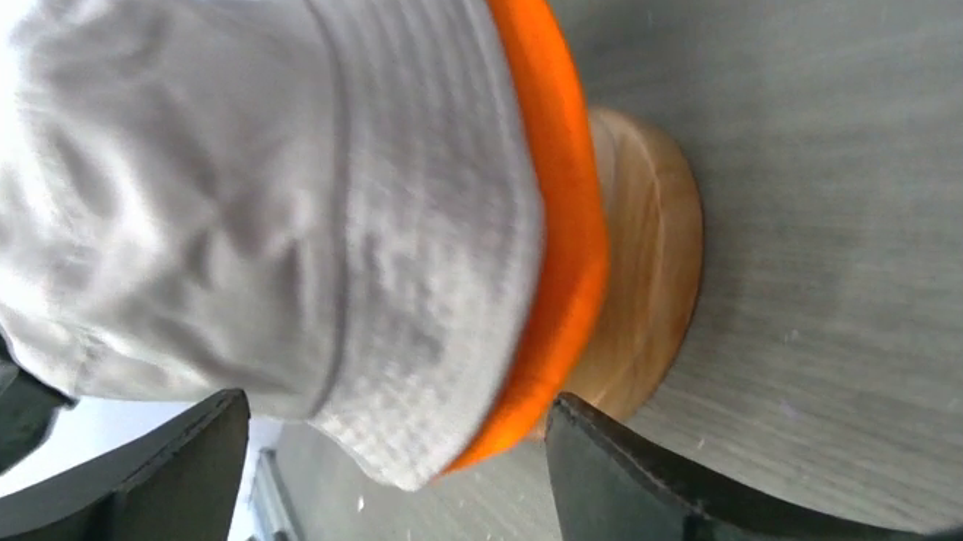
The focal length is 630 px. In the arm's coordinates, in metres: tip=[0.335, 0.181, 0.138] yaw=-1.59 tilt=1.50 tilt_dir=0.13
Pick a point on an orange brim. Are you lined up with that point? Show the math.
Orange brim: at (569, 293)
Spot straight below the gripper: (760, 474)
Gap right in the picture ≈ 0.021 m, ignoring height (the point only appears left of the landing spot because of the viewpoint)
Gap up in the picture ≈ 0.030 m
Picture right, in the arm's axes = (cos(yaw), sin(yaw)) = (cos(-1.59), sin(-1.59)) = (-0.019, -1.000)
Picture up, in the arm's axes = (-sin(yaw), cos(yaw)) = (1.000, -0.019)
Move = gap right × picture right + gap up × picture up = 0.021 × (-0.019, -1.000) + 0.030 × (1.000, -0.019) = (0.030, -0.022) m
New position = tip + move = (0.335, 0.181) + (0.030, -0.022) = (0.365, 0.159) m
Length of the move = √(0.030² + (-0.022)²) = 0.037 m
Lined up (within 0.02 m)? 0.037 ≥ 0.02, so no
